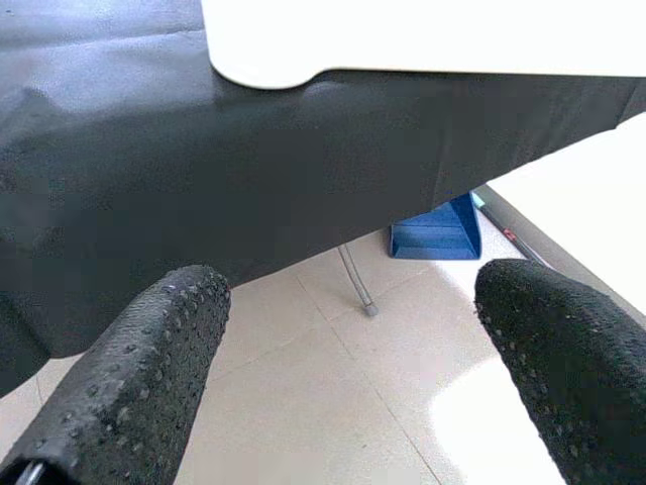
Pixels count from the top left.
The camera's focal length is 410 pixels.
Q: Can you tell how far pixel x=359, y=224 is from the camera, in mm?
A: 309 mm
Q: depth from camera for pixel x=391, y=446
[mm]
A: 782 mm
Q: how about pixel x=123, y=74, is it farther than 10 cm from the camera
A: Yes
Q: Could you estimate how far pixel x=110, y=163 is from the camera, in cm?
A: 19.4 cm
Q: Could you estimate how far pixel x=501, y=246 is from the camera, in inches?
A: 44.6 in
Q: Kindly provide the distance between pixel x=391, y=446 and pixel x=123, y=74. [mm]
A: 776 mm
